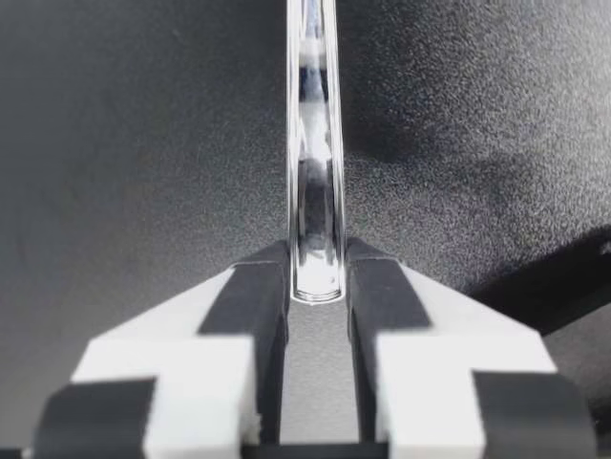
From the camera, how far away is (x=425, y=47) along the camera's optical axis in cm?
17.0

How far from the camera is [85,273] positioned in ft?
0.725

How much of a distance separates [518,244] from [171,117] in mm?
114

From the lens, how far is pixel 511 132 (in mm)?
173

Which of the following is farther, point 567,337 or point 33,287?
point 33,287

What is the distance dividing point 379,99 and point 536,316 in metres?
0.083

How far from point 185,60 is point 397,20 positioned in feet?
0.211

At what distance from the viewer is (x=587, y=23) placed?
159 millimetres

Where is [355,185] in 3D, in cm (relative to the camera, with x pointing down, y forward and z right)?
(-1.2, 18.8, 1.0)

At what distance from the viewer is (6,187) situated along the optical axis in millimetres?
215

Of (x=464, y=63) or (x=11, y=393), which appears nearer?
(x=464, y=63)

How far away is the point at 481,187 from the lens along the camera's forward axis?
0.592ft

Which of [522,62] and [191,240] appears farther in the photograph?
[191,240]

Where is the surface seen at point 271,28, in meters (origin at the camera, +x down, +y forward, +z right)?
(-0.057, 0.175, -0.015)

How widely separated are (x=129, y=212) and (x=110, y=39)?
57 mm

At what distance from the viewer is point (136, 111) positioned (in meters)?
0.194

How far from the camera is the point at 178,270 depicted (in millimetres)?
212
